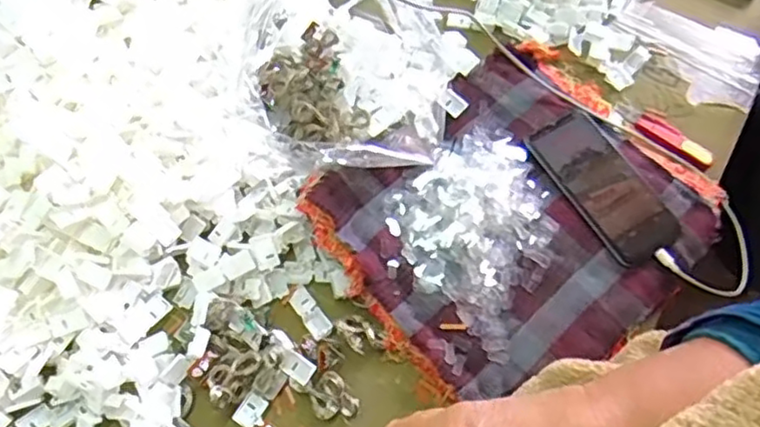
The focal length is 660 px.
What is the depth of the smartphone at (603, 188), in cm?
63.8
